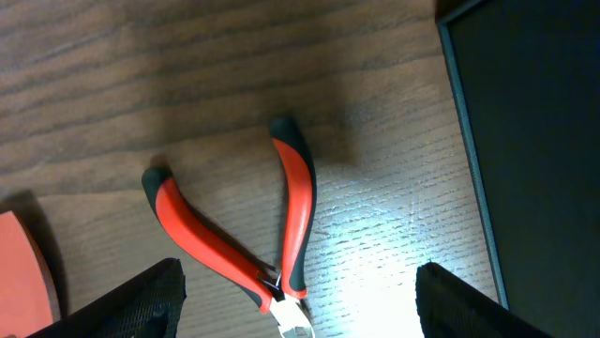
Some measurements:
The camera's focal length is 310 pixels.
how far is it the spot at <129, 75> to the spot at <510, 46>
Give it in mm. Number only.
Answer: 143
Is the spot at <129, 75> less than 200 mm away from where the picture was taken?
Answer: yes
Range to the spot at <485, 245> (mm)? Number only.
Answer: 144
